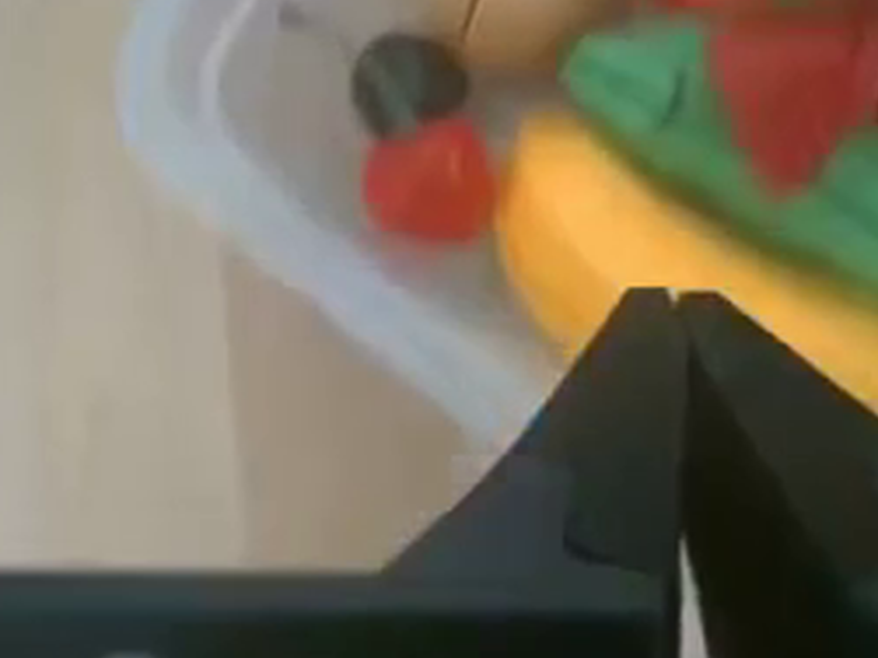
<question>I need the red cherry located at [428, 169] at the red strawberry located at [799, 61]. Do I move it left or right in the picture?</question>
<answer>right</answer>
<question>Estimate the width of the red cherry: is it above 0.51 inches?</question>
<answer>yes</answer>
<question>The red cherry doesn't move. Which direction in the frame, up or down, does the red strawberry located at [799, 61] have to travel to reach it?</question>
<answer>down</answer>
